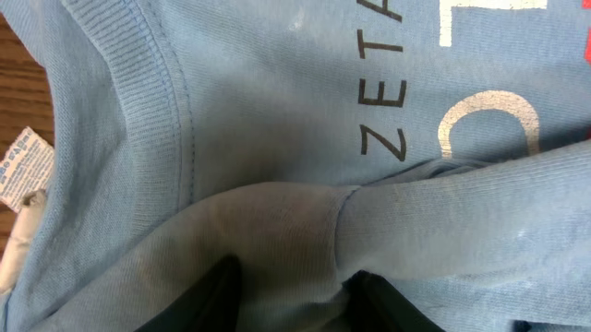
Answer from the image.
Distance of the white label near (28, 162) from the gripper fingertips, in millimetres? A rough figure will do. 99
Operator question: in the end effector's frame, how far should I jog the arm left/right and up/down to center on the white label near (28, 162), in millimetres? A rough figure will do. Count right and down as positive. [-92, -28]
